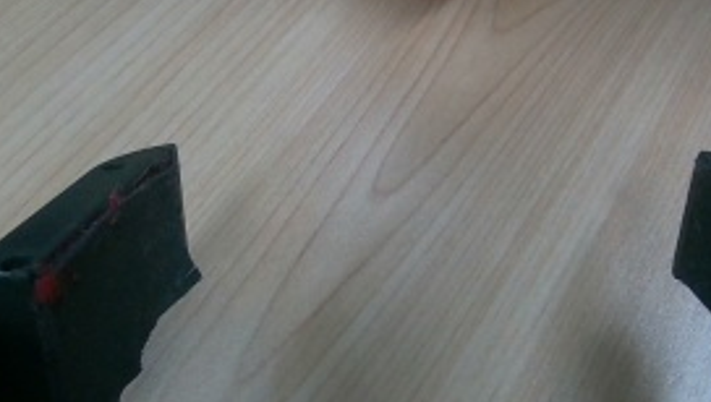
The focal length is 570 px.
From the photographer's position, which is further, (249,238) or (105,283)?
(249,238)

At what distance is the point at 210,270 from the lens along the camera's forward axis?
0.432 ft

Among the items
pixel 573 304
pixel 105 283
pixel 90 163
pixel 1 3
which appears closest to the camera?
pixel 105 283

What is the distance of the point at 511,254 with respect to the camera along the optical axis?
0.400ft

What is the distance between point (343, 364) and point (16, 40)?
15.0 centimetres

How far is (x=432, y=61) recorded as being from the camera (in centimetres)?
14.9

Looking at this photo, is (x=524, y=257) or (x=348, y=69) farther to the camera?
(x=348, y=69)

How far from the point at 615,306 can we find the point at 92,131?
138 millimetres

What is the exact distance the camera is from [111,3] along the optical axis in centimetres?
18.2

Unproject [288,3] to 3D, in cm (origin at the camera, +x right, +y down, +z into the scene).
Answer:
(-2.0, -6.0, 16.8)

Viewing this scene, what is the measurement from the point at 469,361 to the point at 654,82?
83mm

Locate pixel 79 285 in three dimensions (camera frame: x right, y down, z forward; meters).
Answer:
(-0.033, 0.010, 0.070)

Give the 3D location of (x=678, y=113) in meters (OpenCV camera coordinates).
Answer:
(0.077, -0.021, 0.130)

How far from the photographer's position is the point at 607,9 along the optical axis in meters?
0.15

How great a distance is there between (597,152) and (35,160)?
145mm

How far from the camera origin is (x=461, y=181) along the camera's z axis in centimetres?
13.2

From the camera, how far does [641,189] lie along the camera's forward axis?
0.12 meters

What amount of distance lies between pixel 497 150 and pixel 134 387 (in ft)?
0.31

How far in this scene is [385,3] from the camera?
0.531 feet

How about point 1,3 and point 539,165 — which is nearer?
point 539,165

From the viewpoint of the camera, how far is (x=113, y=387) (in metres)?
0.08

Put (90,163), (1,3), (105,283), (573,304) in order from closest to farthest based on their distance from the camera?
1. (105,283)
2. (573,304)
3. (90,163)
4. (1,3)

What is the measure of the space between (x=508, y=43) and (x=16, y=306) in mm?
127
